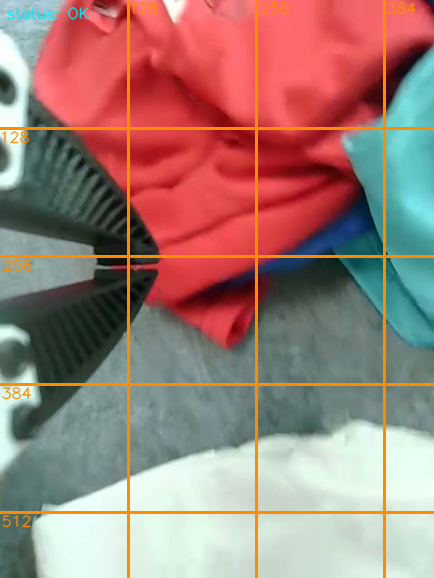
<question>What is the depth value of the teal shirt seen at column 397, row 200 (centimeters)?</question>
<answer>It's 16.3 cm away.</answer>
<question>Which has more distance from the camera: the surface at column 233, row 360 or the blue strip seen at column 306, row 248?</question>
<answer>Probably the surface at column 233, row 360.</answer>
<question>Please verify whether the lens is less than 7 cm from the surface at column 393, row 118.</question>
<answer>No</answer>
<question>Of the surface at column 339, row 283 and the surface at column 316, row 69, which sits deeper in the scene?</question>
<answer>The surface at column 339, row 283, I'd say.</answer>
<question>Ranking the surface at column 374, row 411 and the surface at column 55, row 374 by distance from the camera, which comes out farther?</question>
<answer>It would be the surface at column 374, row 411.</answer>
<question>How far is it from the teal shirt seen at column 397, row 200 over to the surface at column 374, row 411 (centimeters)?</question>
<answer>The distance is about 12.1 cm.</answer>
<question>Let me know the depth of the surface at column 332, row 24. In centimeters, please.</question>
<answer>Close to 16.3 cm.</answer>
